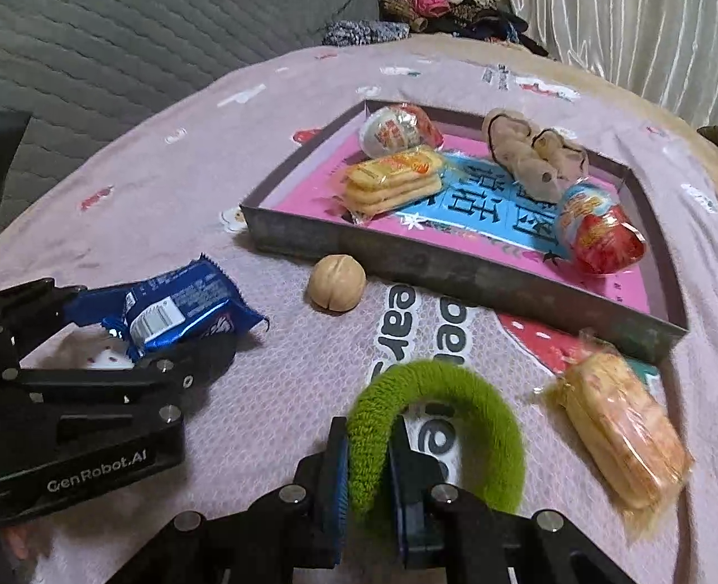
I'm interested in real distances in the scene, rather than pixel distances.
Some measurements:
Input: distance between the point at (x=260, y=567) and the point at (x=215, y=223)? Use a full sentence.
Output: The point at (x=215, y=223) lies at a distance from the point at (x=260, y=567) of about 25.3 centimeters.
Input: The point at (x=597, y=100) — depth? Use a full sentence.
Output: Measured from the camera, the point at (x=597, y=100) is 55.3 centimeters away.
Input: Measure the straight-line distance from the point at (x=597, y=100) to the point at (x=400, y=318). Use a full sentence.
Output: The actual distance between the point at (x=597, y=100) and the point at (x=400, y=318) is close to 78.6 centimeters.
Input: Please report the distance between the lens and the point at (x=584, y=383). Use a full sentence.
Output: The range from the camera to the point at (x=584, y=383) is 12.5 centimeters.
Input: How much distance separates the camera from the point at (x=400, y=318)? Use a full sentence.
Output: The camera sees the point at (x=400, y=318) at a depth of 19.1 centimeters.
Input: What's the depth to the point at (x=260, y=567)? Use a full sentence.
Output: Measured from the camera, the point at (x=260, y=567) is 4.6 centimeters away.
